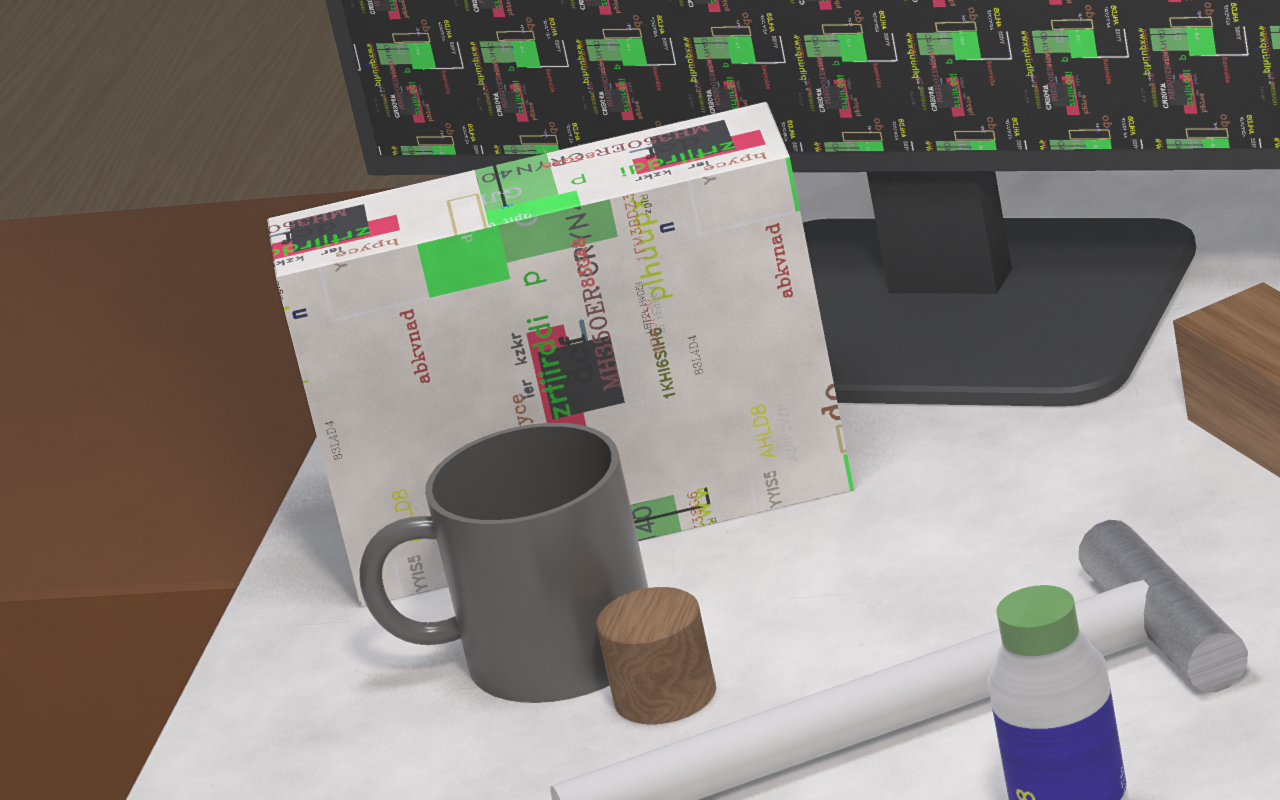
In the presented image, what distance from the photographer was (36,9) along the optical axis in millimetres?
5123

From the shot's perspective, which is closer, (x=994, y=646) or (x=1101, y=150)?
(x=994, y=646)

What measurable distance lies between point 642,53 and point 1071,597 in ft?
1.674

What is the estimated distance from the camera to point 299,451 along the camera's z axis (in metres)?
3.046

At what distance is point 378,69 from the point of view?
7.133 feet

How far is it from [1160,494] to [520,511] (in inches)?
11.04

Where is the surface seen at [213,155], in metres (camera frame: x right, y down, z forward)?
(-0.447, -0.256, 4.660)

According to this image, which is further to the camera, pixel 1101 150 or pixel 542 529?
pixel 1101 150

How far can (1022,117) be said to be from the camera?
6.750 feet

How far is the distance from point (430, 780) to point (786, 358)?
0.849ft

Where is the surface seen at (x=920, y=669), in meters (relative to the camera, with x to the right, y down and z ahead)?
(0.114, 0.110, 1.814)

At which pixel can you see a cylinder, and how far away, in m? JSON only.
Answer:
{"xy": [656, 655], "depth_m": 1.845}

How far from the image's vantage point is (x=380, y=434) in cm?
195.8

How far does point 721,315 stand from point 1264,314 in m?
0.241

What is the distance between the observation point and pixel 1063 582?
1.900 meters

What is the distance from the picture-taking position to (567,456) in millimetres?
1926

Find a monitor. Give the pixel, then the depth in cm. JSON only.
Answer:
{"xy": [890, 117], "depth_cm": 208.3}

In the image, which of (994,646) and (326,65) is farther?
(326,65)

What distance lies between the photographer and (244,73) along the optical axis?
15.873 feet
